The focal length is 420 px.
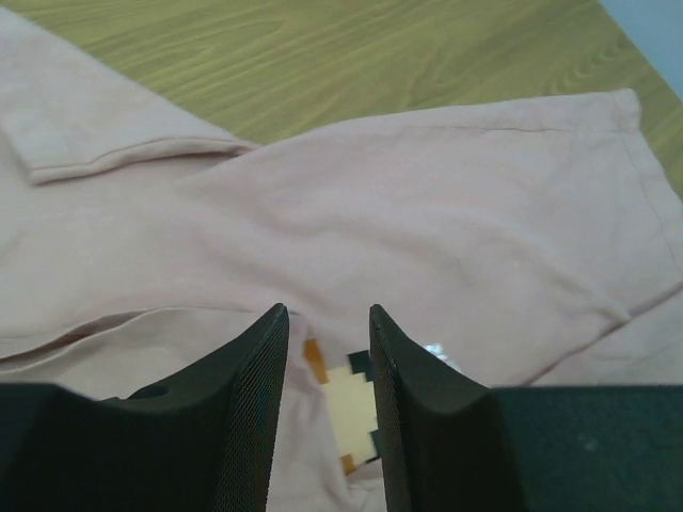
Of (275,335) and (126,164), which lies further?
(126,164)

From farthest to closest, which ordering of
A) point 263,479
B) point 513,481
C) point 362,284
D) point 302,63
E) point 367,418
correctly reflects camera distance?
1. point 302,63
2. point 362,284
3. point 367,418
4. point 263,479
5. point 513,481

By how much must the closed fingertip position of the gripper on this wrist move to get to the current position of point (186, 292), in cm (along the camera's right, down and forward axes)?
(-8.4, -0.1, 8.9)

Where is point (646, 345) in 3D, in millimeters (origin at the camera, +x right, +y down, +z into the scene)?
(239, 67, 327)

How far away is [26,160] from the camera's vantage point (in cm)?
23.3

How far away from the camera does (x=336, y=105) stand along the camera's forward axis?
0.309 m

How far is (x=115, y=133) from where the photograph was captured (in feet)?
0.831

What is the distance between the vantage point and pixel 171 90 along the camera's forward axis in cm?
27.3

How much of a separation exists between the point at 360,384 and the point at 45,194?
210 millimetres

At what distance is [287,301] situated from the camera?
0.832 feet

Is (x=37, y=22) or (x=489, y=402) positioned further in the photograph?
(x=37, y=22)

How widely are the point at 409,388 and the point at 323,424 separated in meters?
0.179

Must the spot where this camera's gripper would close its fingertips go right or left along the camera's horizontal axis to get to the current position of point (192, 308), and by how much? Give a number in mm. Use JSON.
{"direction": "left", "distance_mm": 79}

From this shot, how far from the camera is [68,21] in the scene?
266mm

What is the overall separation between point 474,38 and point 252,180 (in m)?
0.256

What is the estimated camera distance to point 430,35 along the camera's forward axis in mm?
361

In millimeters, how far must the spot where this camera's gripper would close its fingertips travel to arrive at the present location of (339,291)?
116

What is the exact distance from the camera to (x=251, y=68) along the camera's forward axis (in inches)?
11.66

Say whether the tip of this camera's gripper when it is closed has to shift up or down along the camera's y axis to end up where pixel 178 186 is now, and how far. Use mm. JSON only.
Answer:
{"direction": "up", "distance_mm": 65}

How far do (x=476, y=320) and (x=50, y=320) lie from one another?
255mm

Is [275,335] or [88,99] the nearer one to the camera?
[275,335]

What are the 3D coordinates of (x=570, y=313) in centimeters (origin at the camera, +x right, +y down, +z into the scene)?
(17.2, 3.9, 31.5)

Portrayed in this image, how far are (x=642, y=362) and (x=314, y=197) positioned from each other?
0.928 feet

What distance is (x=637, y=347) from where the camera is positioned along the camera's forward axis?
324 millimetres

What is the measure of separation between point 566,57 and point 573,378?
31.2 cm

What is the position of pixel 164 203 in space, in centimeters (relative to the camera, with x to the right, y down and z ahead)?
(-10.8, -3.5, 25.0)

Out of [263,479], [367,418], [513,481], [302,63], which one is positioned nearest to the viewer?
[513,481]
